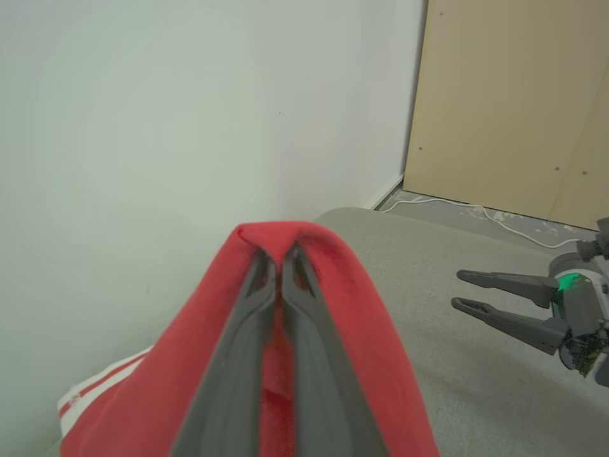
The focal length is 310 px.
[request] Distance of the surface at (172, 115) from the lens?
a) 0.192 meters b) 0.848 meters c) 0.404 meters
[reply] c) 0.404 meters
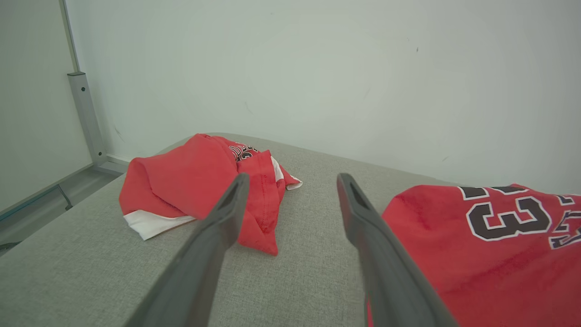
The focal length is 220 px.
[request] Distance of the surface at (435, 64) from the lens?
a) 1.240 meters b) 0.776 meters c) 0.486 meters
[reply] c) 0.486 meters
